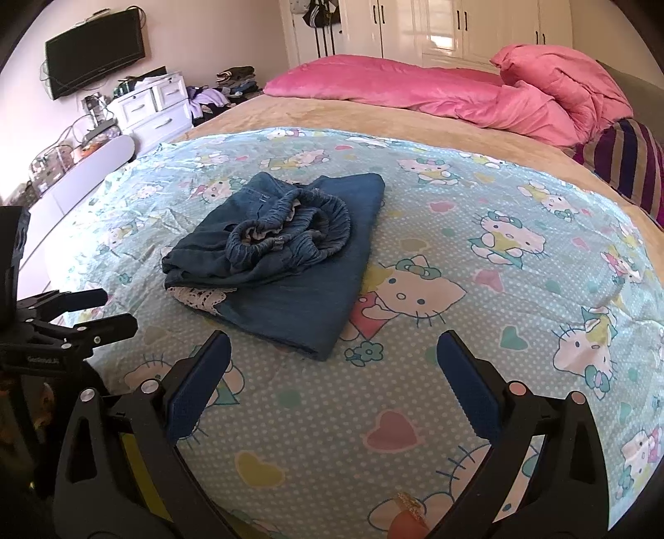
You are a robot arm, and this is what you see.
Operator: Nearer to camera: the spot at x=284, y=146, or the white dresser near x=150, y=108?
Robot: the spot at x=284, y=146
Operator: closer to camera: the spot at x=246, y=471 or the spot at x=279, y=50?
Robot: the spot at x=246, y=471
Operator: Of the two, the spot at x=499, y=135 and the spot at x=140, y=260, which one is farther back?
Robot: the spot at x=499, y=135
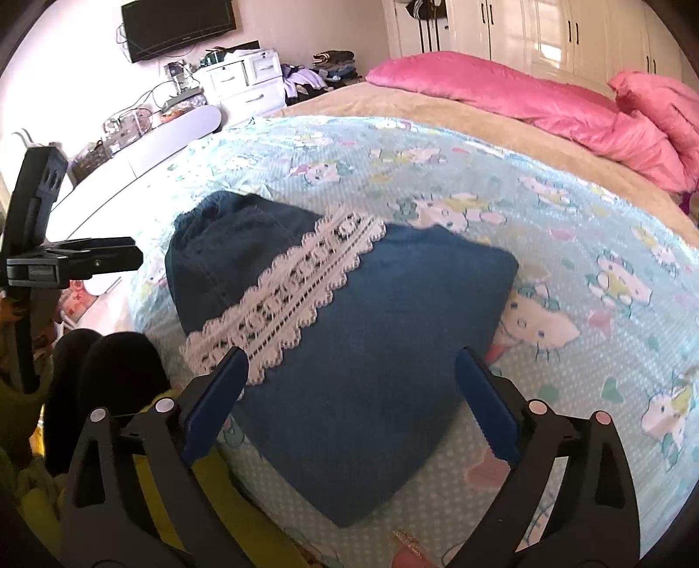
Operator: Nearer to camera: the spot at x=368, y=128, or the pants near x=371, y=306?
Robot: the pants near x=371, y=306
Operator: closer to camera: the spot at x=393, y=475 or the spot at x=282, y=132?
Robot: the spot at x=393, y=475
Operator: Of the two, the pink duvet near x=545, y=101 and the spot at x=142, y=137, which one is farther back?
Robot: the spot at x=142, y=137
